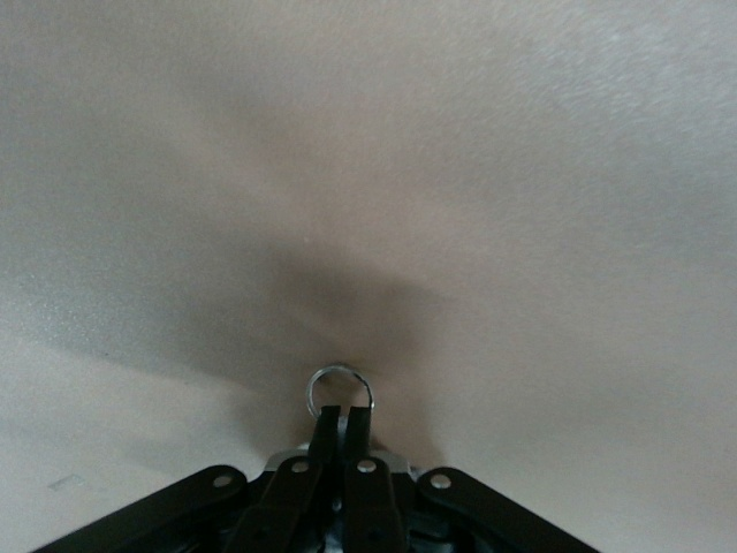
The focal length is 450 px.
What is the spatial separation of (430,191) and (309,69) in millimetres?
42

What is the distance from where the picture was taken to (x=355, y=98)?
0.104m

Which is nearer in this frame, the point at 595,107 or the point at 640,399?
the point at 595,107

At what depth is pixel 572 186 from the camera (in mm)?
115

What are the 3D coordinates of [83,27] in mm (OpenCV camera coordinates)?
(-63, -55, 97)

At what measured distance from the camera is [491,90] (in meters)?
0.102

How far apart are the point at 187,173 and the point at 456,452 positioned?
14.3 cm

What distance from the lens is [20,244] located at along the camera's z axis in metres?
0.128

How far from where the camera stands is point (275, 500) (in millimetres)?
104

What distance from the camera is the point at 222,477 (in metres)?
0.113

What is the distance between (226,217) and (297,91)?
4.0 centimetres

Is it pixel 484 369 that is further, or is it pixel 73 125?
pixel 484 369

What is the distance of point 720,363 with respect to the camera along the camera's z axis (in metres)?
0.150

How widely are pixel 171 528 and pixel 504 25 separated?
5.13 inches

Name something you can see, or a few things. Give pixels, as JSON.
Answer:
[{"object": "small metal ring", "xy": [340, 387]}]

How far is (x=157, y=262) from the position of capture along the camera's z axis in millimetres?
131

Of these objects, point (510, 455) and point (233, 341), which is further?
point (510, 455)

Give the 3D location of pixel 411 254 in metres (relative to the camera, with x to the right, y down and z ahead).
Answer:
(0.011, -0.008, 0.128)
